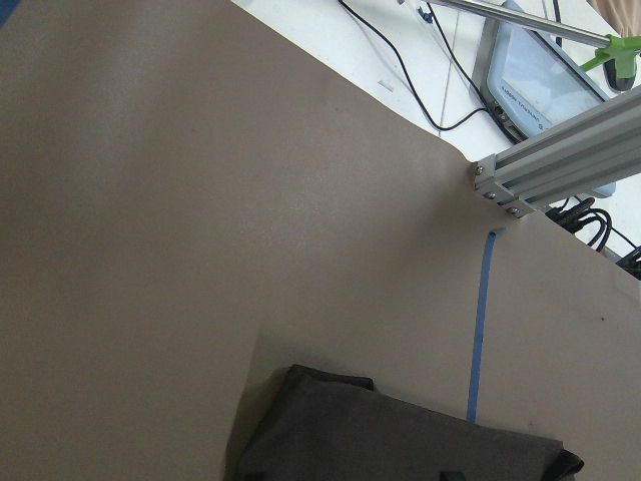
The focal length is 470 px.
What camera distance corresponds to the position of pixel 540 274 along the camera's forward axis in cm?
46.5

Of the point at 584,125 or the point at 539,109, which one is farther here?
the point at 539,109

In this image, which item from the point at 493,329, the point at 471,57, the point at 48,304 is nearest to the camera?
the point at 48,304

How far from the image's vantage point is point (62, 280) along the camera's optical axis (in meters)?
0.245

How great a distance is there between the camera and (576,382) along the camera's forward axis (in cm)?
45.3

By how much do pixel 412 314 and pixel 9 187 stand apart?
0.278 metres

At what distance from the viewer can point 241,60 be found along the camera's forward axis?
340 millimetres

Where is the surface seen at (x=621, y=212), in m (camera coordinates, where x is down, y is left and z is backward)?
(-0.052, -0.521, -0.805)

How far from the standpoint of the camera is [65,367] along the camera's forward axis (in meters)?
0.236

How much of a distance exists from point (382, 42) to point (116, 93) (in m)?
0.401

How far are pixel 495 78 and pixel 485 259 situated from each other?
348mm

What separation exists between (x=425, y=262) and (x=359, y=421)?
14.0 cm

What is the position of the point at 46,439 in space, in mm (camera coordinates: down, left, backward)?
(95, 133, -225)

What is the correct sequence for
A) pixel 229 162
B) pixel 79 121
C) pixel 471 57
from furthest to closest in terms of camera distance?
1. pixel 471 57
2. pixel 229 162
3. pixel 79 121

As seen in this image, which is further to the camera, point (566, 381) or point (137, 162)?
point (566, 381)

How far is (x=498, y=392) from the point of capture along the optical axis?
394 millimetres

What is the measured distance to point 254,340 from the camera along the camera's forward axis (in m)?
0.293

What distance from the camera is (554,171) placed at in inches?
15.27

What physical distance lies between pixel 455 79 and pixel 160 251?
52.4 cm

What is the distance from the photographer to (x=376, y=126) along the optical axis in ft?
1.294

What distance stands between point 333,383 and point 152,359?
11.9 centimetres

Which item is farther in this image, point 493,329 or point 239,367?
point 493,329

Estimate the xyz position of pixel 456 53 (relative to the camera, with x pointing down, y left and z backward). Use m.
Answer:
(-0.272, -0.194, -0.669)
